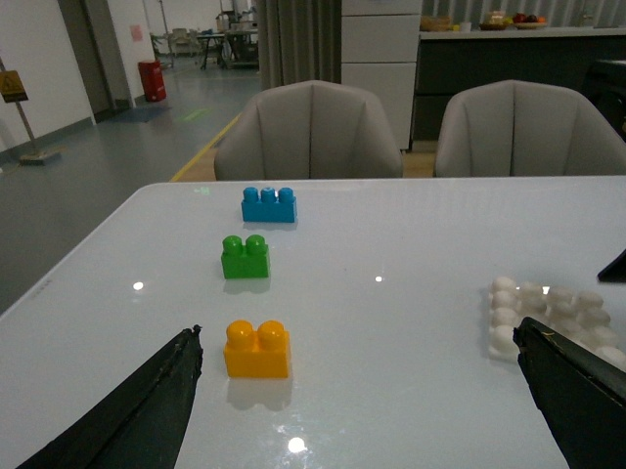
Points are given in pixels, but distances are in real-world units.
- distance from the spot at column 48, row 282 to the spot at column 306, row 100: 70.6 centimetres.
- closest between the spot at column 202, row 377 and the spot at column 308, row 274: The spot at column 202, row 377.
- the spot at column 346, row 379 or the spot at column 306, row 100 in front: The spot at column 346, row 379.
- the spot at column 603, row 325 depth estimate: 41.6 centimetres.
- the spot at column 87, row 309 camera distance: 52.3 centimetres.
- straight-line distance the spot at column 202, row 377 to the spot at column 346, row 379: 15.0 centimetres.
- distance from camera to the spot at column 48, row 282: 57.9 centimetres.
